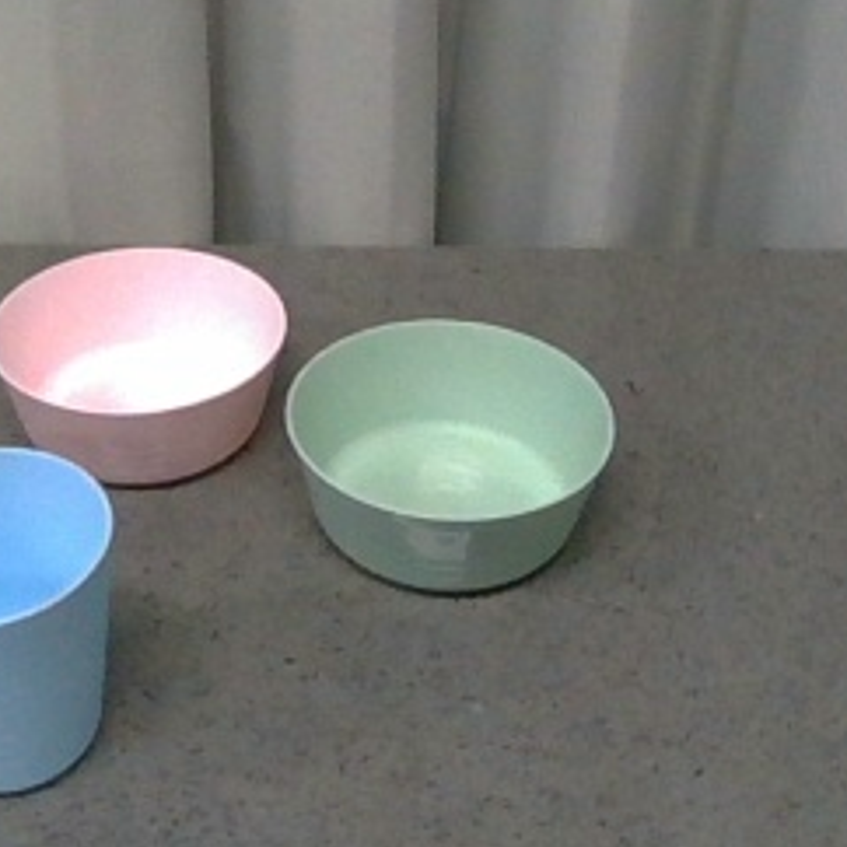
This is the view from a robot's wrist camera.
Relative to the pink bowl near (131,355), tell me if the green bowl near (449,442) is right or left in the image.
Right.
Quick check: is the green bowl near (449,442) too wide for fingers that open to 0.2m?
No.
